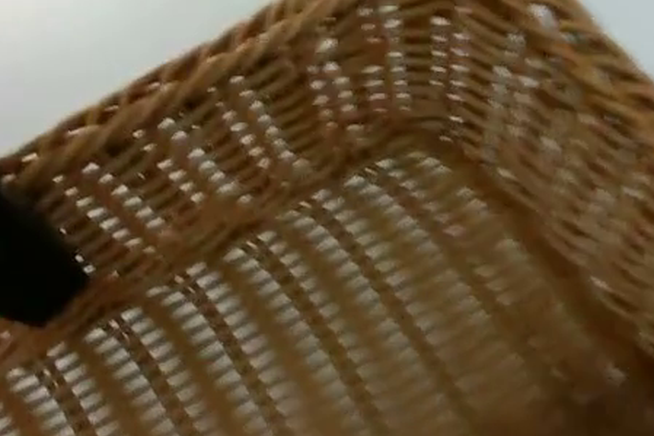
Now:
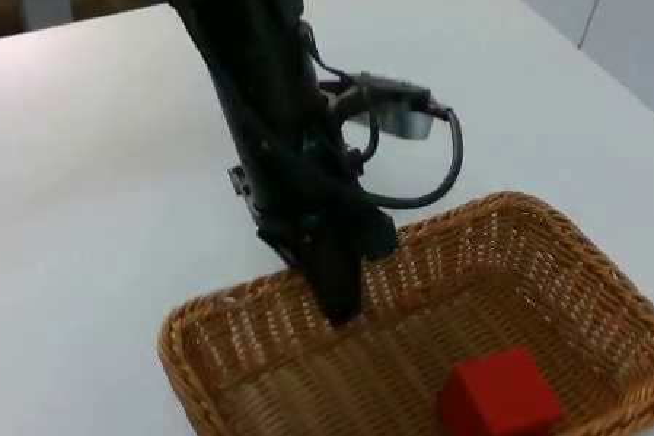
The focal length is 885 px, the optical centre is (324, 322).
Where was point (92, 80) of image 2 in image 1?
[66, 36]
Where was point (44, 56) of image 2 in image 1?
[3, 3]
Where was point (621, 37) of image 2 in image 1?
out of view
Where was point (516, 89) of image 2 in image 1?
out of view
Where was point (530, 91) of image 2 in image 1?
out of view
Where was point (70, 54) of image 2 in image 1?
out of view
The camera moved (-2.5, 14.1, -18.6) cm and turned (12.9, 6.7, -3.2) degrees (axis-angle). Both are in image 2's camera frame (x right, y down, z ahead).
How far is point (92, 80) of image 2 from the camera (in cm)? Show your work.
Same point in image 1: (66, 36)
Lens distortion: small
Without the rotation = (66, 36) rotated by (-12.9, -6.7, 3.2) degrees = (-24, 221)
Shift in y = 221 - 80 = 141 px
Pixels from centre = 221 - 322 = -101 px
Depth = (focal length * move down - pixels from centre * move ahead) / shift = (885 * 14.1 - (-101) * (-18.6)) / 141 = (12478.5 - 1878.6) / 141 = 10599.9 / 141 = 75.2 cm
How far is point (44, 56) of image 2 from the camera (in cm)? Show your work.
Same point in image 1: (3, 3)
Lens distortion: small
Without the rotation = (3, 3) rotated by (-12.9, -6.7, 3.2) degrees = (-85, 185)
Shift in x = -85 - 44 = -129 px
Pixels from centre = -85 - 324 = -409 px
Depth = (focal length * move right - pixels from centre * move ahead) / shift = (885 * (-2.5) - (-409) * (-18.6)) / (-129) = (-2212.5 - 7607.4) / (-129) = -9819.9 / (-129) = 76.1 cm
